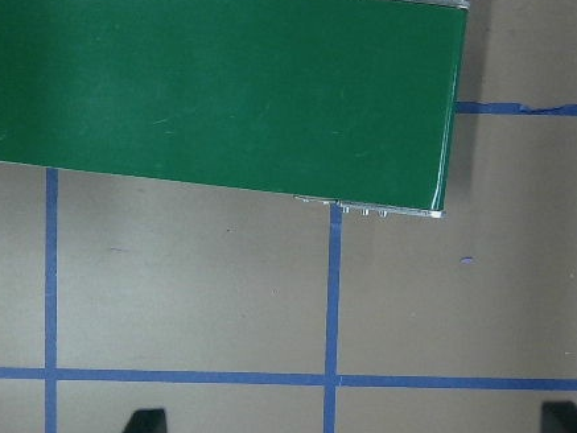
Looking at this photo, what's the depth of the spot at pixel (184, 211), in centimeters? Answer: 53.1 cm
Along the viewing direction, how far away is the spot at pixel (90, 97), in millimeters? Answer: 452 mm
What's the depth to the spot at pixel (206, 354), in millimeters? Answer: 545 mm
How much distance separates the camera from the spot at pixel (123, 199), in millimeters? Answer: 532 mm
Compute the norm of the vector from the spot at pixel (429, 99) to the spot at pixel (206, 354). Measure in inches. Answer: 11.4 in
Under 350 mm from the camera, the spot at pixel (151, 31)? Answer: No
